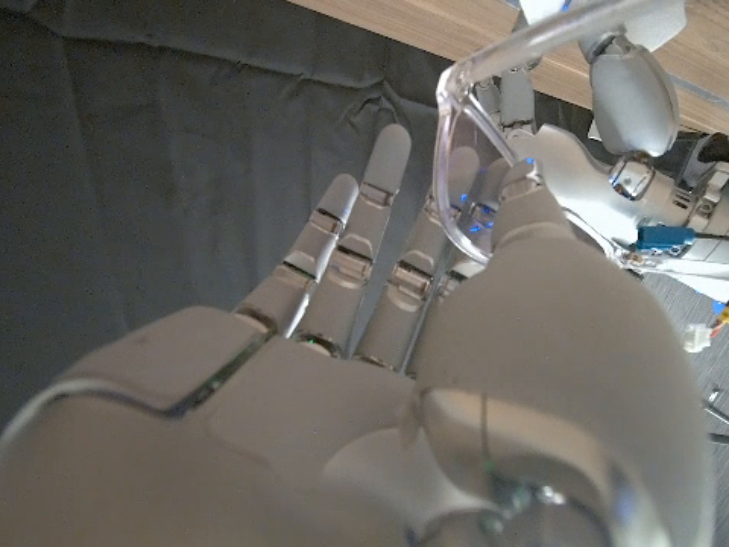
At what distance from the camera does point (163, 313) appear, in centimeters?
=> 60.2
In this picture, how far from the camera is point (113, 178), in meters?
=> 0.513
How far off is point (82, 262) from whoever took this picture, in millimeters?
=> 545
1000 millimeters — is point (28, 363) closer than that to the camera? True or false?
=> True.
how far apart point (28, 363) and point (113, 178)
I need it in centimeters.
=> 32.3
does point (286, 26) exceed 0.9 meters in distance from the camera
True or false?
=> False.
